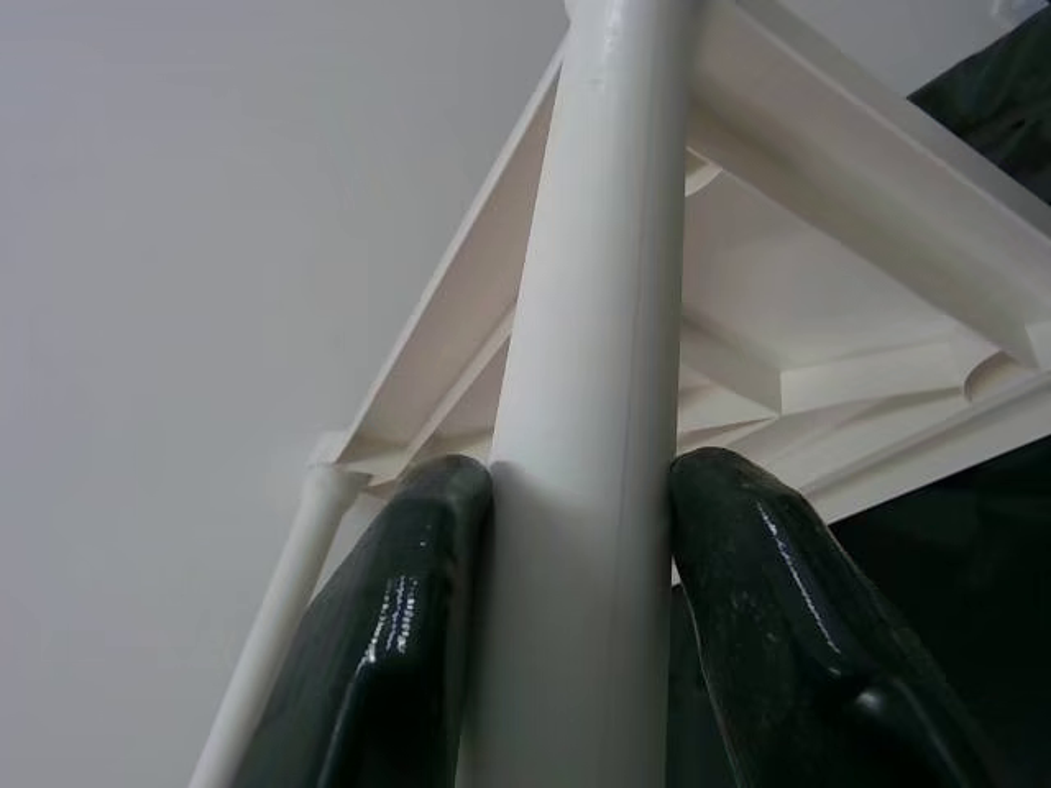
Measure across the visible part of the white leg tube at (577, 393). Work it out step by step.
Actual size ≈ 2.7 cm
Edges: (503, 391), (676, 397)
Apparent size = sqrt((676 - 503)^2 + (397 - 391)^2) = 173 px
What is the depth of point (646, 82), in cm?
12.7
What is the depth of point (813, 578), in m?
0.064
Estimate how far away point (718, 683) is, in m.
0.071
